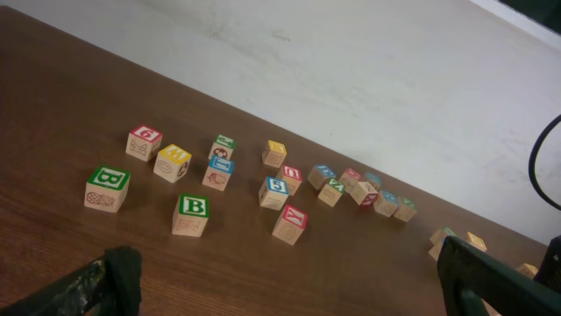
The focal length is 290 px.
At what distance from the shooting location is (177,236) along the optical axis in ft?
0.945

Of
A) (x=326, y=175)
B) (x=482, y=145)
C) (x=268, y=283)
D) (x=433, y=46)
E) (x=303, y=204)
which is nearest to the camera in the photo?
(x=268, y=283)

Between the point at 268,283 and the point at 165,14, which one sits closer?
the point at 268,283

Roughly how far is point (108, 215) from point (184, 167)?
10.3 centimetres

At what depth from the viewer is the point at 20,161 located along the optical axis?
28.1 cm

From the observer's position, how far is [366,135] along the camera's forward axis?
62.4cm

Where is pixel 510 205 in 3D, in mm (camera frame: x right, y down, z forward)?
(563, 114, 690)

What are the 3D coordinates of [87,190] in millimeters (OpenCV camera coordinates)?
(-179, 29, 261)

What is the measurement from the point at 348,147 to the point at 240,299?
452 millimetres

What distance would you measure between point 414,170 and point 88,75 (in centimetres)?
67.7

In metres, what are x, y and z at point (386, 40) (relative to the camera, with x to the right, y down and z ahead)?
(0.197, -0.221, 0.530)

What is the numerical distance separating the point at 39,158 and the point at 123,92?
8.08 inches

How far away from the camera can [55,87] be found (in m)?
0.402

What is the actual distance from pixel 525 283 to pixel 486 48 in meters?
0.613

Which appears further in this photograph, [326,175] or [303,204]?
[326,175]

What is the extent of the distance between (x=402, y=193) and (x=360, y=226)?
0.228m

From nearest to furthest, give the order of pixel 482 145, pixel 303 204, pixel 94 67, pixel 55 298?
pixel 55 298
pixel 303 204
pixel 94 67
pixel 482 145

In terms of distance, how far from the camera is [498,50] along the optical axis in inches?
20.71

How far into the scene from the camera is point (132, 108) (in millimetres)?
443

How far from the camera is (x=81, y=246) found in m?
0.239

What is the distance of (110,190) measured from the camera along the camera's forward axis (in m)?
0.262

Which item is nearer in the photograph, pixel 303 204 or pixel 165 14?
pixel 303 204

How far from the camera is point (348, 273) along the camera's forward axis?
0.351 metres
